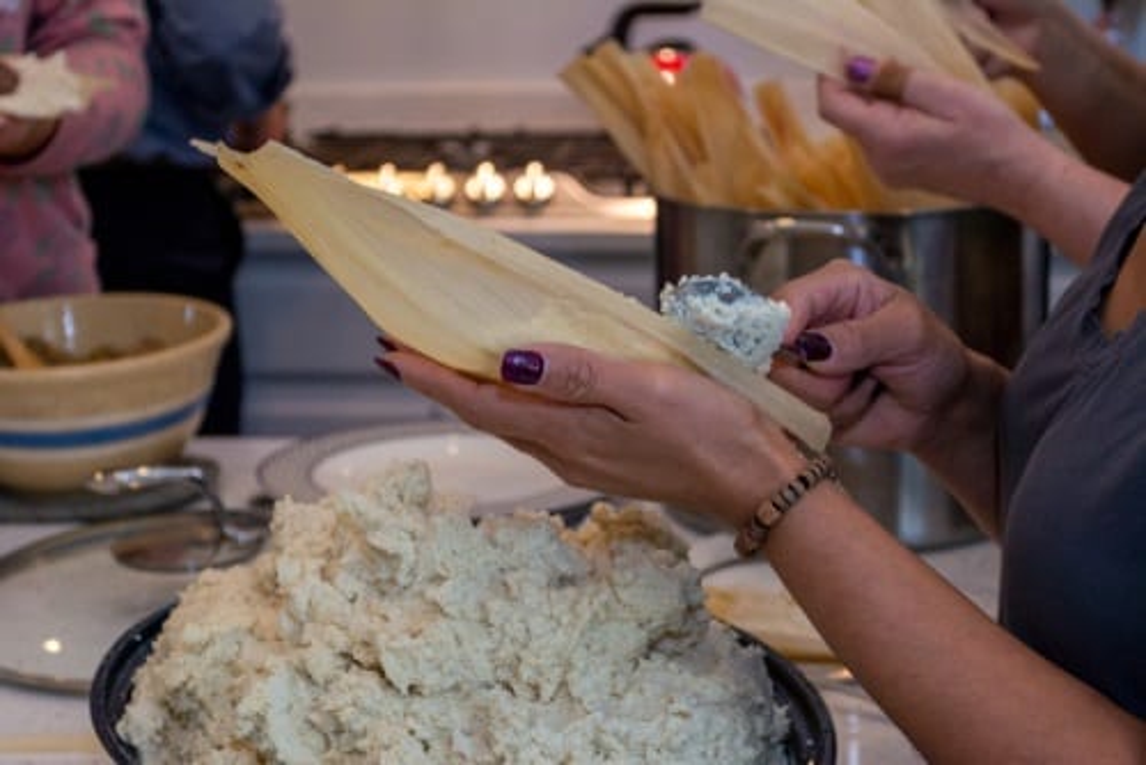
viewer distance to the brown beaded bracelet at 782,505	39.4 inches
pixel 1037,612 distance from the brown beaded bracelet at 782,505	5.0 inches
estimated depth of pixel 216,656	41.9 inches
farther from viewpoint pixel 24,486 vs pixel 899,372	Pixel 24,486
